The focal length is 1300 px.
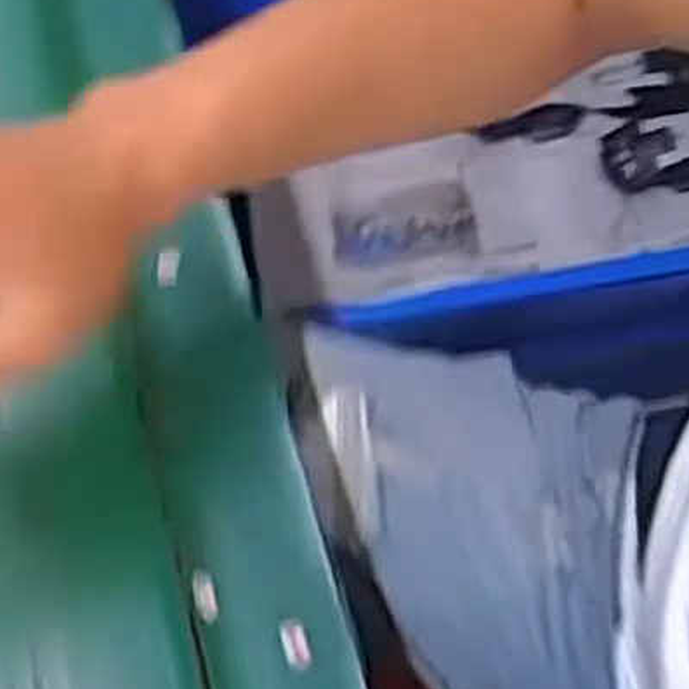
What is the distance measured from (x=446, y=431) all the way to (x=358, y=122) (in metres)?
0.23

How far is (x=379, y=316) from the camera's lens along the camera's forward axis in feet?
3.31

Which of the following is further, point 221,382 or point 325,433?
point 325,433

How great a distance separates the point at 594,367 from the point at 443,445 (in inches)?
20.87

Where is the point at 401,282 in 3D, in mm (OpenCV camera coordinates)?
(49, -54, 1129)

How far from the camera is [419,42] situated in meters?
0.45

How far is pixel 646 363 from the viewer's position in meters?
1.13

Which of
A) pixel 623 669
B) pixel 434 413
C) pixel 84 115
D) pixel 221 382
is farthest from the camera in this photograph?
pixel 434 413

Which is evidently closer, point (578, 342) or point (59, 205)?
point (59, 205)

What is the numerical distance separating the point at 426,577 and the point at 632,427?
13.3 centimetres

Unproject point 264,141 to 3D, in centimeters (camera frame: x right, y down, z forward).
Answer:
(-2.7, -6.8, 42.9)

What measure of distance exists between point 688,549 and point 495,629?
0.374 feet

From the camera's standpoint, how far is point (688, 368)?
1.12 m

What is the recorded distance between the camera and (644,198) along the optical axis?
45.58 inches

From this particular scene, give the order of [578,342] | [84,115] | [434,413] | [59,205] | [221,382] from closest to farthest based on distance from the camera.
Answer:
[59,205] < [84,115] < [221,382] < [434,413] < [578,342]

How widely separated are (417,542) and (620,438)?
118 mm

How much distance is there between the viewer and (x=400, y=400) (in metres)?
0.65

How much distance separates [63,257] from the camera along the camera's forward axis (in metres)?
0.36

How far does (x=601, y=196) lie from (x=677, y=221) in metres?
0.07

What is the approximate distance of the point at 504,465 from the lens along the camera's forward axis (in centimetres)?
63.1

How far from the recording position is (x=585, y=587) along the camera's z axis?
60.6 centimetres

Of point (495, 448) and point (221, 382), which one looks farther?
point (495, 448)

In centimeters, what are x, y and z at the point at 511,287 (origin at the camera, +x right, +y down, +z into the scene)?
(13.0, -4.6, 103.1)
